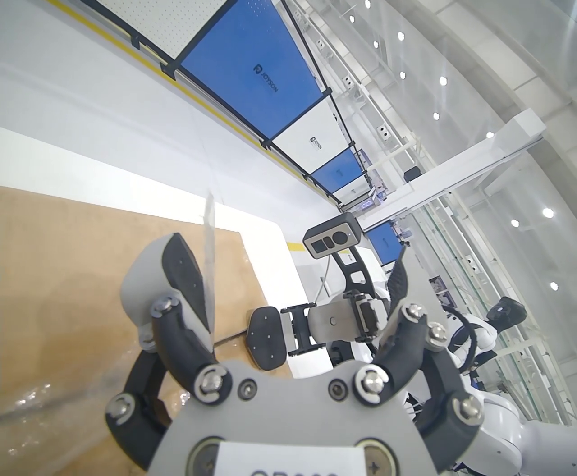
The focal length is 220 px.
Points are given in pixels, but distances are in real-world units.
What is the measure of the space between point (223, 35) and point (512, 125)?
4.570 metres

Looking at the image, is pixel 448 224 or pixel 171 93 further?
pixel 448 224

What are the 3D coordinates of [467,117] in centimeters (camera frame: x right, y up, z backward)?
(378.1, 263.2, -444.0)

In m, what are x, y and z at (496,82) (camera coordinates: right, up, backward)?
(3.662, 2.817, -3.486)

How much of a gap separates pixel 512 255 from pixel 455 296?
164.8 cm

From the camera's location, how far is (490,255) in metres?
5.103

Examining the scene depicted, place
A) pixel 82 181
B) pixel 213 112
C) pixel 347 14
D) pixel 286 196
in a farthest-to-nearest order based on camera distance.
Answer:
pixel 347 14
pixel 286 196
pixel 213 112
pixel 82 181

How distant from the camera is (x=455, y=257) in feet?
18.452

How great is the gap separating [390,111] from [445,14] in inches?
85.44

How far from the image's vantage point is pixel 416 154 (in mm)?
5564

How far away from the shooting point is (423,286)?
0.093 metres

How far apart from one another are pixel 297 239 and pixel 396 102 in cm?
529.3

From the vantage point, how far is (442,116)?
5.036 m

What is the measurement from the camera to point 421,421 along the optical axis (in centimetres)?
6.4

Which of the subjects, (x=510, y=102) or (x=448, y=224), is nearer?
(x=510, y=102)

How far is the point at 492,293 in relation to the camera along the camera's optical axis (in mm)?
5031

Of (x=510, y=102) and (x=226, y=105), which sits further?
(x=510, y=102)

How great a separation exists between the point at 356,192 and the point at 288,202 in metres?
3.018

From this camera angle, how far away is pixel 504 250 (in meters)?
4.930

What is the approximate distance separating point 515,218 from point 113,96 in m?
7.081

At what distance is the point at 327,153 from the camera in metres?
3.641

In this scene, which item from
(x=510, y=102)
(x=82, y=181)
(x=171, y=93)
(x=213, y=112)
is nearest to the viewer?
(x=82, y=181)

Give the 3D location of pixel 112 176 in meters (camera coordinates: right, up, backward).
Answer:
(-0.296, 0.100, -0.338)
